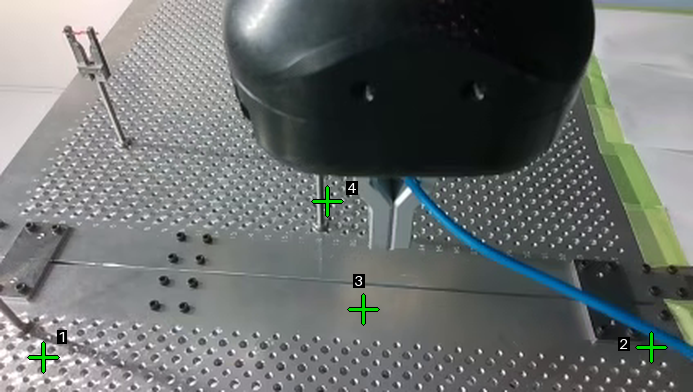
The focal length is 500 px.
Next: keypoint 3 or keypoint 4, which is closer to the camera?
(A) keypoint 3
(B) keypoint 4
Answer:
A
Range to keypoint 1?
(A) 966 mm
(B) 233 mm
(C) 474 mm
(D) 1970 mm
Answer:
C
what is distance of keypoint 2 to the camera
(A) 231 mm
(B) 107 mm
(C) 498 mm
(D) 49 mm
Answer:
C
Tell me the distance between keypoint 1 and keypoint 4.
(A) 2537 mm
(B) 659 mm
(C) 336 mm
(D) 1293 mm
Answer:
C
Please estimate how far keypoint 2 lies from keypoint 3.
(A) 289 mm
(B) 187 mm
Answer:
A
